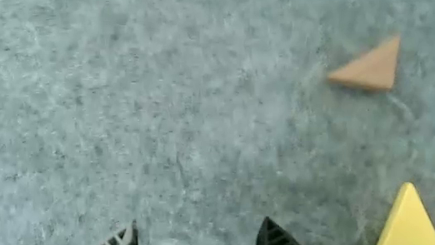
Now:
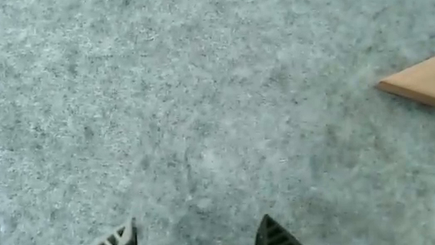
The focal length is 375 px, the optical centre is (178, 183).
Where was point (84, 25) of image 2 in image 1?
[83, 62]
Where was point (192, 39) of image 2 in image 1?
[171, 61]
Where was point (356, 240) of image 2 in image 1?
[319, 208]
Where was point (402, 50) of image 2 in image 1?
[346, 47]
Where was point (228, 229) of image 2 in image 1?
[217, 212]
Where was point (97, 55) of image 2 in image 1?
[97, 86]
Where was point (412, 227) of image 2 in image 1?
[364, 192]
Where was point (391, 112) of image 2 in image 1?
[340, 100]
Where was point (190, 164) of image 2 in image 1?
[181, 165]
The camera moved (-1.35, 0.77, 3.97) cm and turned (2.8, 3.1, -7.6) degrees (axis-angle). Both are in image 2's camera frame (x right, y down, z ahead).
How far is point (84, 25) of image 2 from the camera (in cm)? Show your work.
In image 1: (83, 62)
Lens distortion: small
With the camera's turn undone = (83, 62) rotated by (-2.8, -3.1, 7.6) degrees = (79, 68)
Disparity in y = 68 - 25 = 43 px
Pixels from centre = 68 - 183 = -115 px
Depth = (focal length × move down - pixels from centre × move ahead) / disparity = (375 × 0.77 - (-115) × 3.97) / 43 = (288.75 - (-456.55)) / 43 = 745.3 / 43 = 17.3 cm
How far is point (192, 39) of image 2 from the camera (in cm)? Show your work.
In image 1: (171, 61)
Lens distortion: small
With the camera's turn undone = (171, 61) rotated by (-2.8, -3.1, 7.6) degrees = (166, 80)
Disparity in y = 80 - 39 = 41 px
Pixels from centre = 80 - 183 = -103 px
Depth = (focal length × move down - pixels from centre × move ahead) / disparity = (375 × 0.77 - (-103) × 3.97) / 41 = (288.75 - (-408.91)) / 41 = 697.66 / 41 = 17.0 cm
